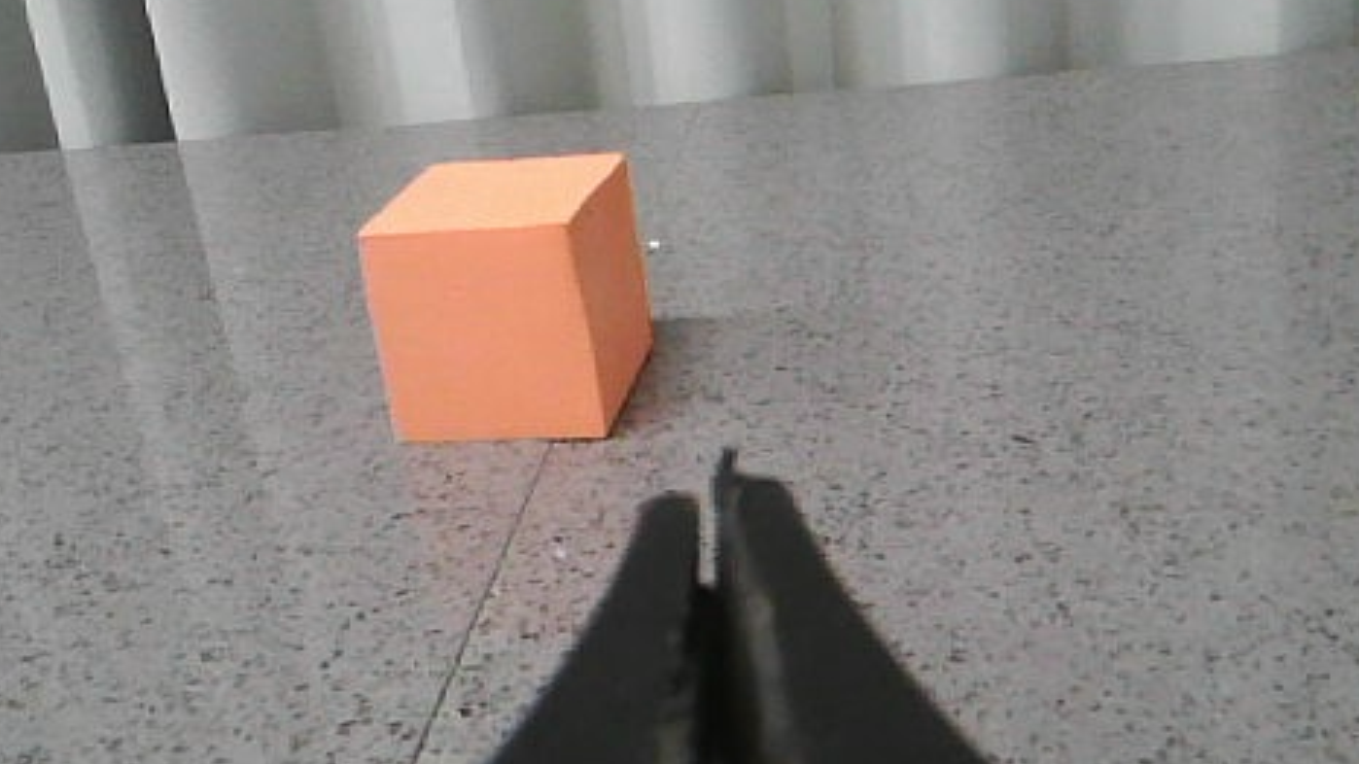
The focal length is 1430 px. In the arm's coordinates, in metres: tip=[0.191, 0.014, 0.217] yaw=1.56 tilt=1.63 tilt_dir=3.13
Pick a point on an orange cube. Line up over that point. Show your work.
Orange cube: pixel (503, 298)
Spot straight below the gripper: below the image
Offset right in the image ≈ -0.063 m
Offset up in the image ≈ 0.249 m
Image right, in the arm's axes = (cos(yaw), sin(yaw)) = (cos(1.56), sin(1.56)) = (0.011, 1.000)
Image up, in the arm's axes = (-sin(yaw), cos(yaw)) = (-1.000, 0.011)
Move = offset right × image right + offset up × image up = -0.063 × (0.011, 1.000) + 0.249 × (-1.000, 0.011) = (-0.250, -0.060) m
Target = tip + move = (0.191, 0.014) + (-0.250, -0.060) = (-0.059, -0.046) m
Length of the move = √((-0.250)² + (-0.060)²) = 0.257 m
Lined up to begin with (within 0.02 m)? 0.257 ≥ 0.02, so no
